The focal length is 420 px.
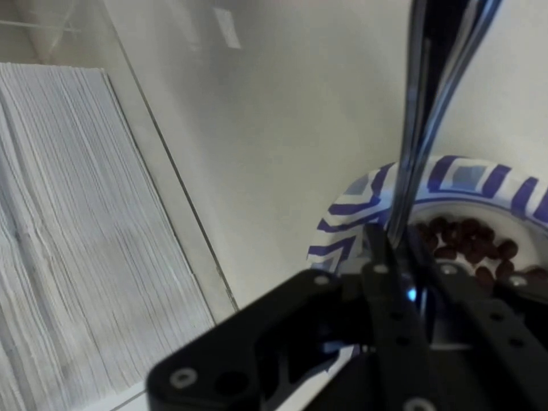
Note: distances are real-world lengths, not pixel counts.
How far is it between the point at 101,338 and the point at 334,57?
0.219 meters

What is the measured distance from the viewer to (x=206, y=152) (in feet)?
1.025

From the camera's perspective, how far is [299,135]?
0.251m

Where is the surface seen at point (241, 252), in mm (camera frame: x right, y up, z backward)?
(-23, -35, -310)

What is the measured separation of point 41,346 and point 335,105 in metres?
0.212

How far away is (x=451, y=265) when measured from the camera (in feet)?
0.410

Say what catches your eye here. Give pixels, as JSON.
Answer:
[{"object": "spoon", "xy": [409, 166]}]

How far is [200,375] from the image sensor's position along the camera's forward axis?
8.5cm

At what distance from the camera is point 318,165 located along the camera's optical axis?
24.6cm

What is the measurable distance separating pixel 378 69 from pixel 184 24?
0.157 meters

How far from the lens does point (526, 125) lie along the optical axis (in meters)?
0.168

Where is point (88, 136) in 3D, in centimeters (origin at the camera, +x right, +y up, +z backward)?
(-13.8, 5.2, -32.9)

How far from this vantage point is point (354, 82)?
21.9cm

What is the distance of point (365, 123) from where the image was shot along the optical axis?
0.219 m

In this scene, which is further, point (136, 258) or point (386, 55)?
point (136, 258)

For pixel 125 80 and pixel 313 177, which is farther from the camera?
pixel 125 80

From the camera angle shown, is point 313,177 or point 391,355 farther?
point 313,177

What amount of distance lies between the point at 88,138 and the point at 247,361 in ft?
0.935
